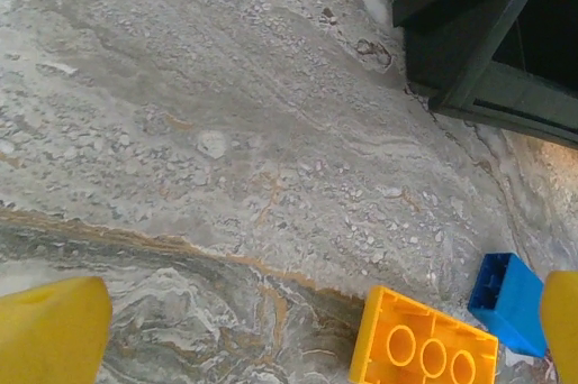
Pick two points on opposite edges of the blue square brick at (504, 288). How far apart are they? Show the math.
True span: about 4.3 cm
Edges: (502, 254), (509, 347)
Span in the image = sqrt((509 - 502)^2 + (347 - 254)^2) = 93 px
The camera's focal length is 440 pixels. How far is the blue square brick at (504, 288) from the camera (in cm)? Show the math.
Depth = focal length * true span / span in the image = 440 * 4.3 / 93 = 20.3 cm
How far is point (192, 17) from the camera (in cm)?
16.6
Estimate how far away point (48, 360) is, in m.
0.07
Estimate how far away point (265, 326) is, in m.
0.15
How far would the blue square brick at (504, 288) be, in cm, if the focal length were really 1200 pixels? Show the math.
Depth = focal length * true span / span in the image = 1200 * 4.3 / 93 = 55.5 cm
